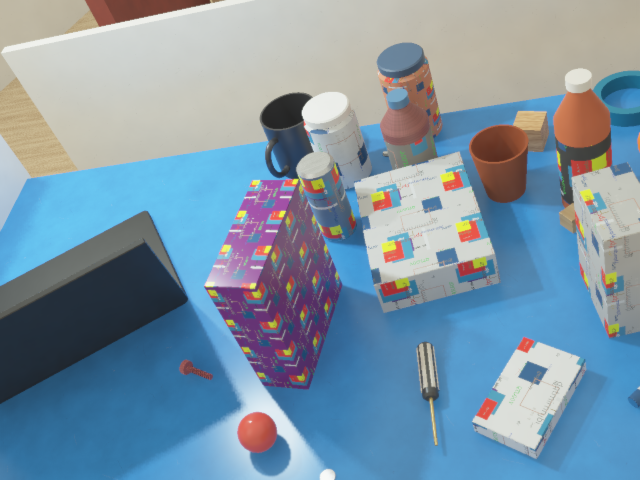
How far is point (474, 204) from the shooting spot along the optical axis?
1.078 m

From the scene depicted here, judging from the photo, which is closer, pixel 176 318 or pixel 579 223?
pixel 579 223

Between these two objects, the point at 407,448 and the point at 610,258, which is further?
the point at 407,448

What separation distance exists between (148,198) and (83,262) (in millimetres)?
161

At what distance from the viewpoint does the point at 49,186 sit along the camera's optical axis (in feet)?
4.904

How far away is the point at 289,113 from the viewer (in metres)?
1.317

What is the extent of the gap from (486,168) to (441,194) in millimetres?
69

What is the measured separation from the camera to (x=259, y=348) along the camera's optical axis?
977 millimetres

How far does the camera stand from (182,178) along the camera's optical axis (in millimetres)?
1396

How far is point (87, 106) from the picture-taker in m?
1.607

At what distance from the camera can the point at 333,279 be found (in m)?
1.093

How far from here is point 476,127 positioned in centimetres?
127.0

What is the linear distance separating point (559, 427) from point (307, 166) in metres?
0.465

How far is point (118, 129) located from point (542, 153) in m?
0.864

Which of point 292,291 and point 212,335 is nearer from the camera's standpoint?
point 292,291

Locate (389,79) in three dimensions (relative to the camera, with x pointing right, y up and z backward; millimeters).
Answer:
(102, 235, -1198)

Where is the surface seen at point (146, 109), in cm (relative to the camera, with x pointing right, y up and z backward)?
(-33.9, 25.5, -159.6)
